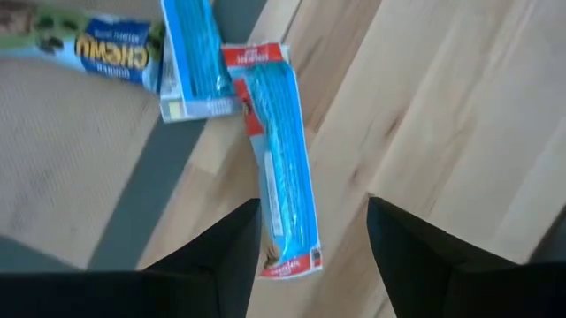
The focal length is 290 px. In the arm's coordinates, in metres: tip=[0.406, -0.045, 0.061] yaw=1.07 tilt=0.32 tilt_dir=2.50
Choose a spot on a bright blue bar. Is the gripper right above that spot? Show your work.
Bright blue bar: pixel (282, 191)
Spot straight below the gripper: (302, 190)
Error right in the image ≈ -0.011 m
Error up in the image ≈ 0.001 m
Image right, in the arm's axes = (cos(yaw), sin(yaw)) = (cos(1.07), sin(1.07)) = (0.480, 0.877)
Image up, in the arm's axes = (-sin(yaw), cos(yaw)) = (-0.877, 0.480)
Move = error right * image right + error up * image up = -0.011 * (0.480, 0.877) + 0.001 * (-0.877, 0.480) = (-0.006, -0.009) m
Target = tip + move = (0.406, -0.045) + (-0.006, -0.009) = (0.400, -0.054) m
Length of the move = sqrt((-0.006)^2 + (-0.009)^2) = 0.011 m
Lined up (within 0.02 m)? 0.011 < 0.02, so yes
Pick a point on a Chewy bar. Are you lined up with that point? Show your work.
Chewy bar: pixel (84, 49)
Spot straight below the gripper: (302, 190)
Error right in the image ≈ -0.113 m
Error up in the image ≈ 0.074 m
Image right, in the arm's axes = (cos(yaw), sin(yaw)) = (cos(1.07), sin(1.07)) = (0.480, 0.877)
Image up, in the arm's axes = (-sin(yaw), cos(yaw)) = (-0.877, 0.480)
Move = error right * image right + error up * image up = -0.113 * (0.480, 0.877) + 0.074 * (-0.877, 0.480) = (-0.119, -0.064) m
Target = tip + move = (0.406, -0.045) + (-0.119, -0.064) = (0.287, -0.109) m
Length of the move = sqrt((-0.119)^2 + (-0.064)^2) = 0.135 m
Lined up (within 0.02 m)? 0.135 >= 0.02, so no
